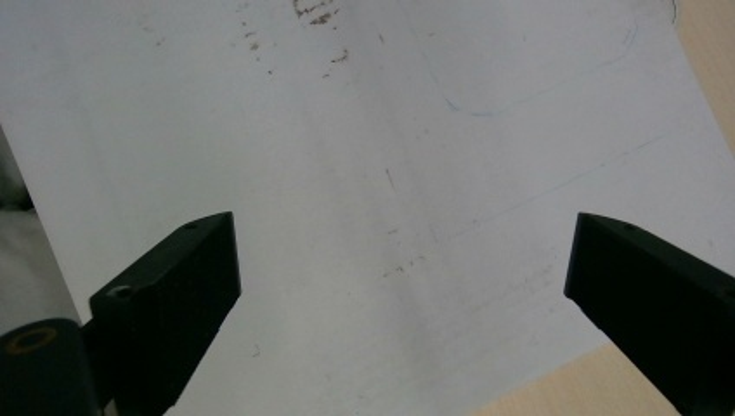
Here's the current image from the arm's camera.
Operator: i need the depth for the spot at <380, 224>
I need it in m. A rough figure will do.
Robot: 0.28
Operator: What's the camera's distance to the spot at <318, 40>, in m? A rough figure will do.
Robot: 0.28
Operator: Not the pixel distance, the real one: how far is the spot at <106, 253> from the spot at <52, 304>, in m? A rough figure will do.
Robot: 0.13
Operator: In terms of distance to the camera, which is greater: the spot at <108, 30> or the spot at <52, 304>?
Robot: spot at <52, 304>
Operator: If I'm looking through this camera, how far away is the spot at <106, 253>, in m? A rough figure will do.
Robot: 0.26
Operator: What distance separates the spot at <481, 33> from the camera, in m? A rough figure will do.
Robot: 0.29
